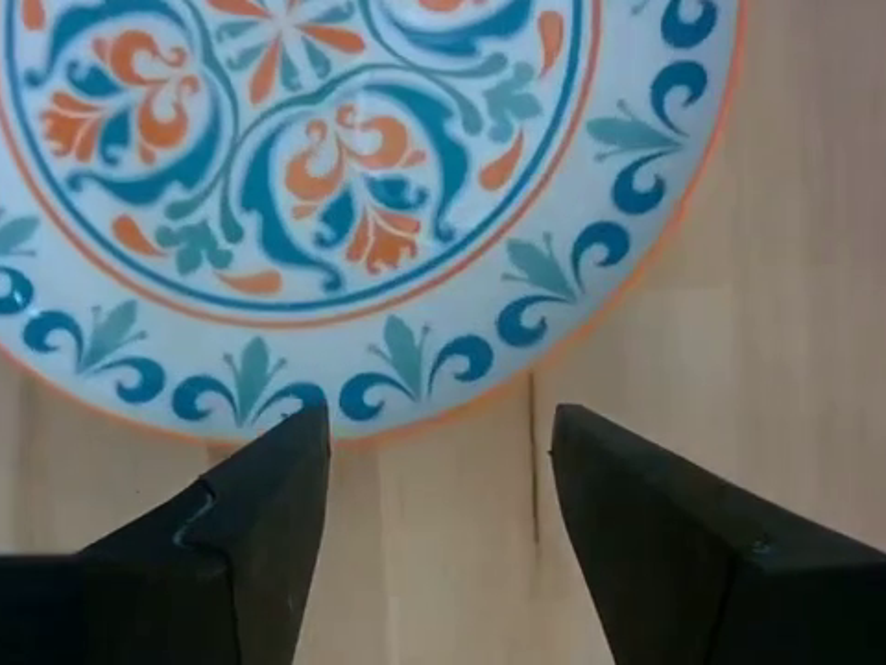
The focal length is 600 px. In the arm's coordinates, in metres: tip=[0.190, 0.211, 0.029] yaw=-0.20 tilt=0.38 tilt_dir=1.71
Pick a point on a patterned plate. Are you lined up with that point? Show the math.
Patterned plate: pixel (263, 205)
Going straight down, the gripper lands at: (466, 412)
Error right in the image ≈ -0.050 m
Error up in the image ≈ 0.048 m
Image right, in the arm's axes = (cos(yaw), sin(yaw)) = (cos(-0.20), sin(-0.20)) = (0.980, -0.199)
Image up, in the arm's axes = (-sin(yaw), cos(yaw)) = (0.199, 0.980)
Move = error right * image right + error up * image up = -0.050 * (0.980, -0.199) + 0.048 * (0.199, 0.980) = (-0.039, 0.057) m
Goal = tip + move = (0.190, 0.211) + (-0.039, 0.057) = (0.151, 0.268) m
Length of the move = sqrt((-0.039)^2 + 0.057^2) = 0.069 m
Lined up (within 0.02 m)? 0.069 >= 0.02, so no
